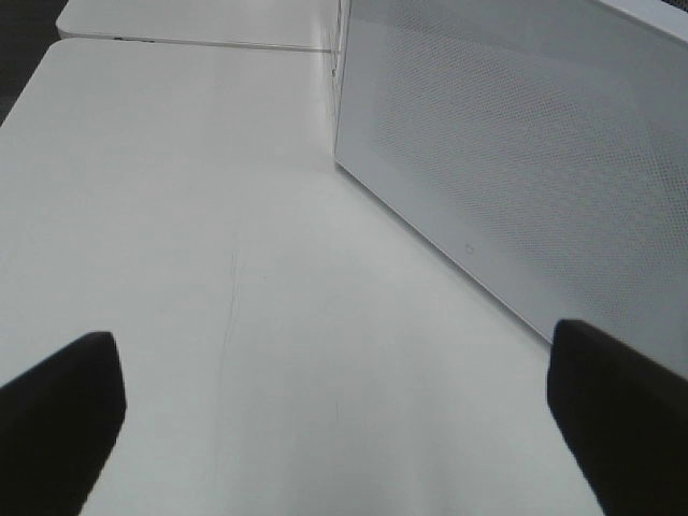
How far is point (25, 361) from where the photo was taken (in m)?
0.379

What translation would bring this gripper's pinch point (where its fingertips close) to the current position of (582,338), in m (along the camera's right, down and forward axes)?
(0.049, -0.011, -0.012)

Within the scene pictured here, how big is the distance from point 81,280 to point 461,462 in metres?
0.319

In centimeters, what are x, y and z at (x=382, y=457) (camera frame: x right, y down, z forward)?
(2.6, 14.6, 34.9)

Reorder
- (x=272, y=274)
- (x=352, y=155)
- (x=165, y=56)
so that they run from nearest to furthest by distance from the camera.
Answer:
1. (x=272, y=274)
2. (x=352, y=155)
3. (x=165, y=56)

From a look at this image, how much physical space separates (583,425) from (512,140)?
10.97 inches

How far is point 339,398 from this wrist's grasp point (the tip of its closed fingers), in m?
0.268

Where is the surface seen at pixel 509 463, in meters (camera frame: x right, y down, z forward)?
(0.110, 0.151, 0.352)

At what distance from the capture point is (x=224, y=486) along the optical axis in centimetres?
33.1

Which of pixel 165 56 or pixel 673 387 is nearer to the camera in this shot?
pixel 673 387

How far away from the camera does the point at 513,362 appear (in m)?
0.402

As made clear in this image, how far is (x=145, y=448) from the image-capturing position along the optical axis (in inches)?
13.53

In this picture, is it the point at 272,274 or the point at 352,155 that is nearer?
the point at 272,274

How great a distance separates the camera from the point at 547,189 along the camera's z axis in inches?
13.94

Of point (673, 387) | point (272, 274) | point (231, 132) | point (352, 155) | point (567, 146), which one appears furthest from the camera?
point (231, 132)

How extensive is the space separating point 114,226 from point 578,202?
0.375m

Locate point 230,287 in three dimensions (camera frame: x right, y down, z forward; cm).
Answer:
(-9.1, 4.3, 43.3)

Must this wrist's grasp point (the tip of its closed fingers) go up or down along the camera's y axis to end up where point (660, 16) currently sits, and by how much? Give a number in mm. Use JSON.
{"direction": "up", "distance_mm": 141}

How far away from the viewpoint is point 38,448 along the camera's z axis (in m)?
0.090

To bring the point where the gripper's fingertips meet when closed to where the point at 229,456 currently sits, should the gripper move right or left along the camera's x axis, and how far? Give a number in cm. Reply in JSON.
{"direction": "left", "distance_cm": 7.2}

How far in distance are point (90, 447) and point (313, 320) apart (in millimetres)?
313

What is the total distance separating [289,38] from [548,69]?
473mm

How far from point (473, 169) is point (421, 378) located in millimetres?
160

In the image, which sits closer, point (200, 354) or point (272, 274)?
point (200, 354)

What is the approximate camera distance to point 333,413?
1.203ft

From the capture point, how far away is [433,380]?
1.276 ft

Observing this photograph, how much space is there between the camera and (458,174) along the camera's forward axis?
1.355ft
